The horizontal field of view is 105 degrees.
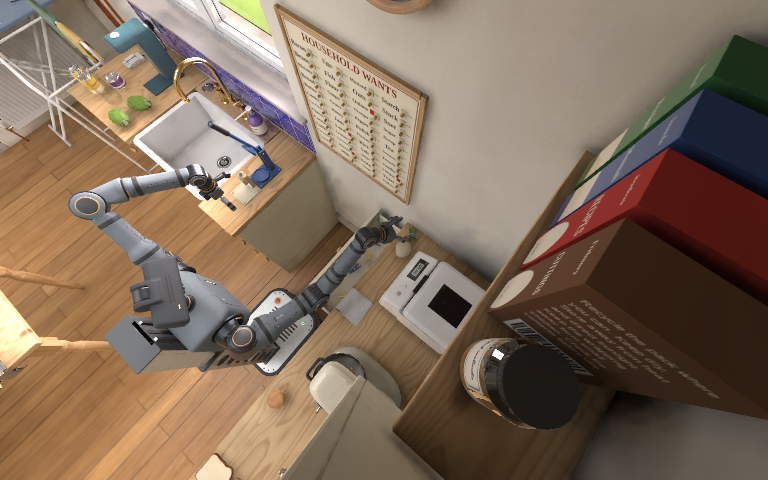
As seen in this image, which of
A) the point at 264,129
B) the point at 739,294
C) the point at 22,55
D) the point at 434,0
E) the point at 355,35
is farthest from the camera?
the point at 22,55

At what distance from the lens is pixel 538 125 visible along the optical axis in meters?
0.60

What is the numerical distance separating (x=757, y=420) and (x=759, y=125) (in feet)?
0.89

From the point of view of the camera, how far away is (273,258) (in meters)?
1.93

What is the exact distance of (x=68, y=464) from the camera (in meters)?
1.89

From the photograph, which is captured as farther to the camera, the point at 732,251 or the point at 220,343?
the point at 220,343

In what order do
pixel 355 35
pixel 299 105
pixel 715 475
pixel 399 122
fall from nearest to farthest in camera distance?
1. pixel 715 475
2. pixel 355 35
3. pixel 399 122
4. pixel 299 105

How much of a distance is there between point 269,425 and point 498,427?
1.09 metres

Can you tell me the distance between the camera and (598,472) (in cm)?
36.7

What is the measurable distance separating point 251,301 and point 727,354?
2.39 m

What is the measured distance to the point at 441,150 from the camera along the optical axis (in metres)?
0.87

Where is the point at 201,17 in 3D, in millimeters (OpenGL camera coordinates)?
(-913, 1113, -1492)

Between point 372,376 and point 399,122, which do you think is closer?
point 399,122

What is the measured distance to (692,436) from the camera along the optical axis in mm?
303

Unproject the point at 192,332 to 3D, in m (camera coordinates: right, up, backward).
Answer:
(-0.630, -0.304, -0.981)

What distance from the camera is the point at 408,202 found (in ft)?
4.13

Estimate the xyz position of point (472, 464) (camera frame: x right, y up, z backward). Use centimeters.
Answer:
(11.8, -29.9, -39.7)

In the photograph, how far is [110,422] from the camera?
1967mm

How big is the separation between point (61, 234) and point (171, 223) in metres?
0.87

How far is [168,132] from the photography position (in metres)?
1.74

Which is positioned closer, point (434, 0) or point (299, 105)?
point (434, 0)

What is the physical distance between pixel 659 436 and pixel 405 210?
3.726ft

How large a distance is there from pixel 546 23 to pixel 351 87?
0.58 meters
